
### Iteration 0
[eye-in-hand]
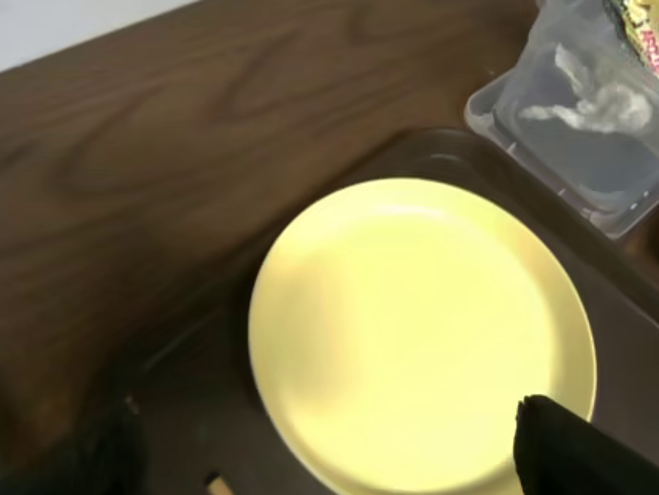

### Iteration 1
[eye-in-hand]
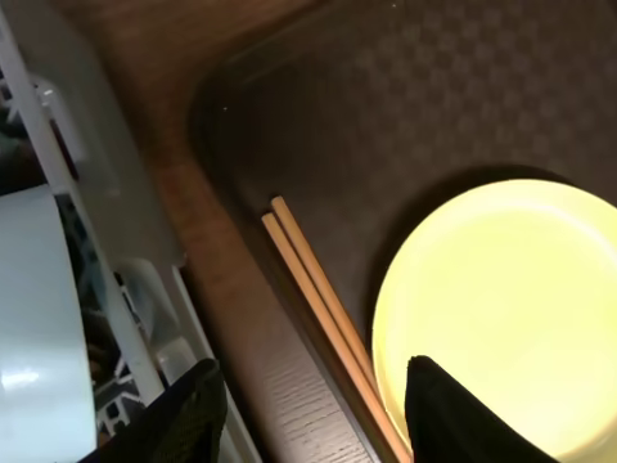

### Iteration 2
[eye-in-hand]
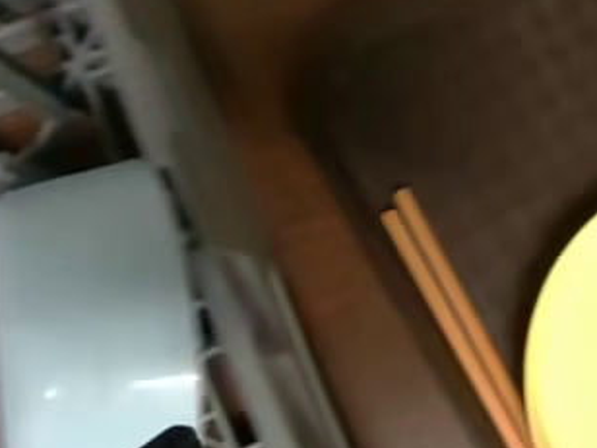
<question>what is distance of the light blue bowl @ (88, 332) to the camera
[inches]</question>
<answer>7.1 inches</answer>
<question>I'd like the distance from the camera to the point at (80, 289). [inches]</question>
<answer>7.2 inches</answer>
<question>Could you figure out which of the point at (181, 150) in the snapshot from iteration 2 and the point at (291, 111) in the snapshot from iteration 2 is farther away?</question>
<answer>the point at (291, 111) in the snapshot from iteration 2</answer>
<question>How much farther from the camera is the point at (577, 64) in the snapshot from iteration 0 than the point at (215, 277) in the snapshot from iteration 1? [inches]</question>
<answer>2.6 inches</answer>
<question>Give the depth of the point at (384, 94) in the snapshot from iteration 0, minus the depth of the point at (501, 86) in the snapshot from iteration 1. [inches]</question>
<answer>3.9 inches</answer>
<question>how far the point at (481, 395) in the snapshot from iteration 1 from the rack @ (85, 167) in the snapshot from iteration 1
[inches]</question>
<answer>9.8 inches</answer>
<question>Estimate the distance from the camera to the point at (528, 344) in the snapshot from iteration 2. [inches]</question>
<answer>10.6 inches</answer>
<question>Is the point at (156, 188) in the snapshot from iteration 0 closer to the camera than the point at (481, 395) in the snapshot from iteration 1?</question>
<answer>no</answer>
